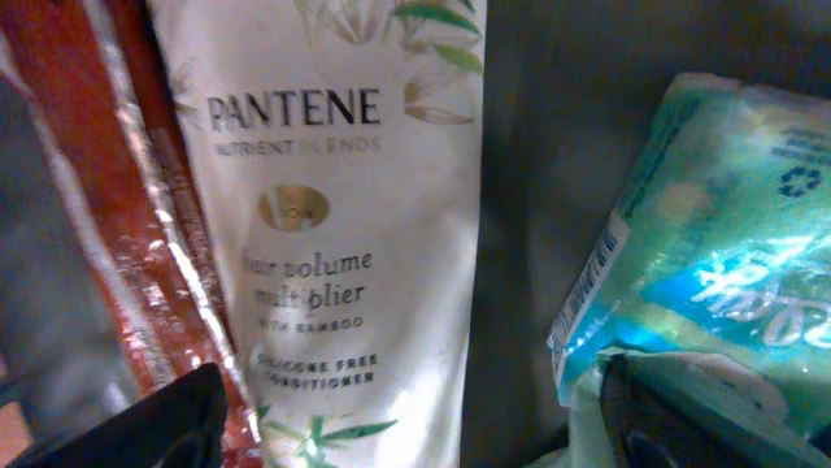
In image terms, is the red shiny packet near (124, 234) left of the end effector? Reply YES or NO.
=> YES.
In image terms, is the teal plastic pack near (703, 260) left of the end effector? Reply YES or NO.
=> NO.
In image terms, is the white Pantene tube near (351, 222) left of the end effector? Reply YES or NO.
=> YES.
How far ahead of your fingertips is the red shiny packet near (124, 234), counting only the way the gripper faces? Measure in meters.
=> 0.014
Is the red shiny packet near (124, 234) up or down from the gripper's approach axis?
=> up
